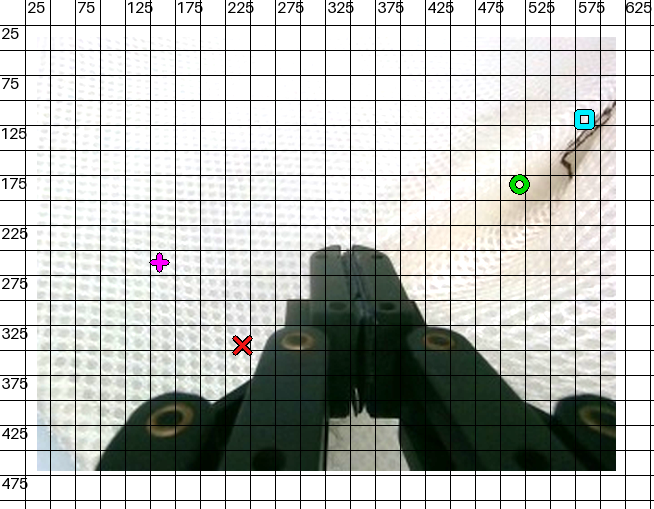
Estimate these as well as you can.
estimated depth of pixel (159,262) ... 13.0 centimetres.
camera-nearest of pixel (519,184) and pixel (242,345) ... Pixel (242,345).
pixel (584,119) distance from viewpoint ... 17.8 centimetres.
